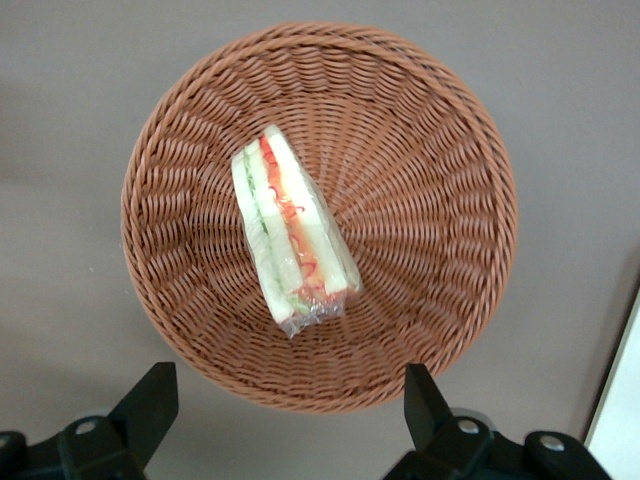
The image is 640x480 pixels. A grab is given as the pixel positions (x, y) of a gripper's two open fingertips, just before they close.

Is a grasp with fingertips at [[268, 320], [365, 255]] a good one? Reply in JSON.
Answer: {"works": true}

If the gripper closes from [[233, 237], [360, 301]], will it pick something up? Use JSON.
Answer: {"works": false, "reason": "slips"}

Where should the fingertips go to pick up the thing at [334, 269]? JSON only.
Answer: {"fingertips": [[254, 300], [351, 235]]}

